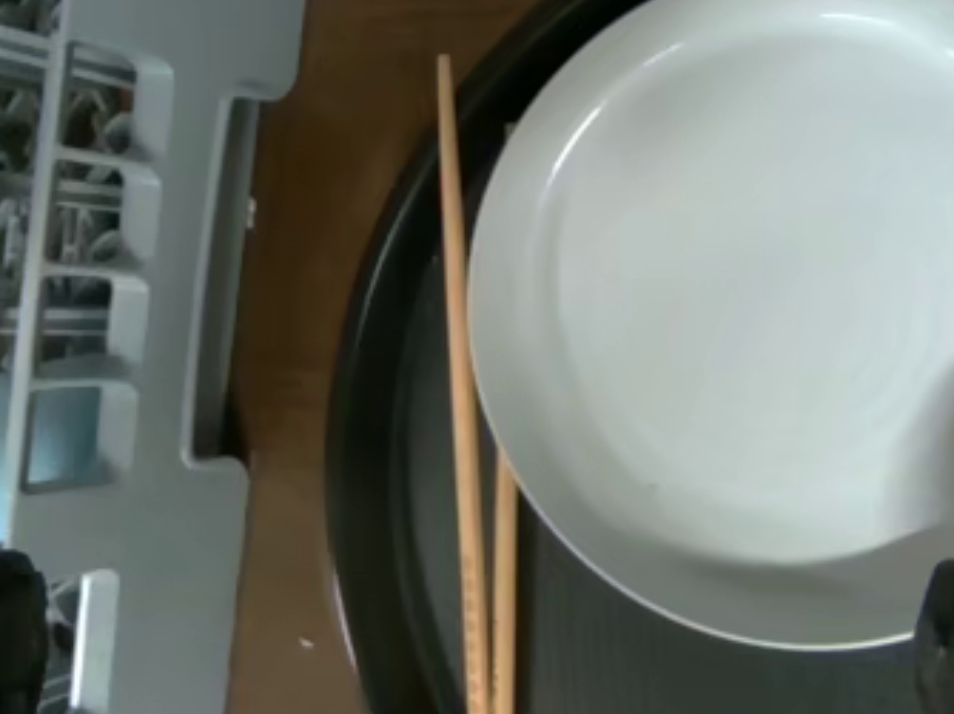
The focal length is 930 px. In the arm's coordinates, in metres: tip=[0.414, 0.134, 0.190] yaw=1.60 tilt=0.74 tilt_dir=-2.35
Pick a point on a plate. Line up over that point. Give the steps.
Plate: at (821, 263)
Going straight down, the gripper lands at: (849, 438)
Offset right in the image ~ -0.007 m
Offset up in the image ~ 0.049 m
Image right, in the arm's axes = (cos(yaw), sin(yaw)) = (cos(1.60), sin(1.60)) = (-0.029, 1.000)
Image up, in the arm's axes = (-sin(yaw), cos(yaw)) = (-1.000, -0.029)
Move = offset right * image right + offset up * image up = -0.007 * (-0.029, 1.000) + 0.049 * (-1.000, -0.029) = (-0.049, -0.008) m
Target = tip + move = (0.414, 0.134) + (-0.049, -0.008) = (0.365, 0.126) m
Length of the move = sqrt((-0.049)**2 + (-0.008)**2) = 0.050 m
Lined up already (within 0.02 m)? 0.050 >= 0.02, so no
